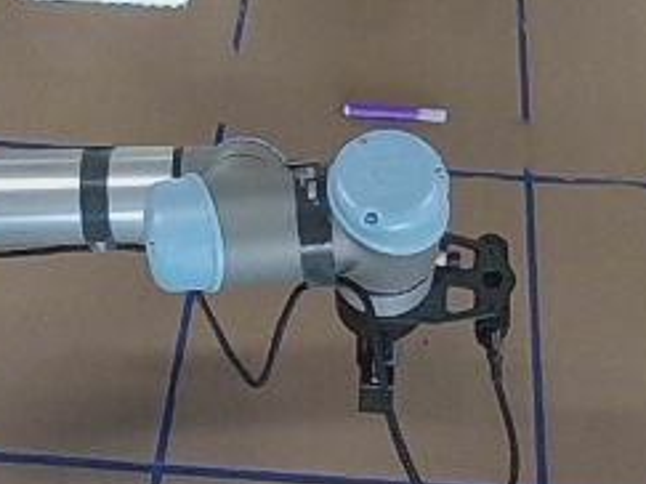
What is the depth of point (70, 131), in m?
1.280
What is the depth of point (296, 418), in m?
1.059
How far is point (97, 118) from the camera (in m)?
1.294
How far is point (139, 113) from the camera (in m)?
1.300
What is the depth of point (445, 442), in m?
1.042
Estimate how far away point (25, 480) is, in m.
1.018
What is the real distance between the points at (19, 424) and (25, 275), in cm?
18.5
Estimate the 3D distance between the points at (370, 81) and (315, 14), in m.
0.147
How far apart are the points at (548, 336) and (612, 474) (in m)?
0.166
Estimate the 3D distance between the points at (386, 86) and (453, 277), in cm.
63.3
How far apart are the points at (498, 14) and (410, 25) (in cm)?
12.8
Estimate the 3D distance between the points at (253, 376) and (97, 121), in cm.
42.5
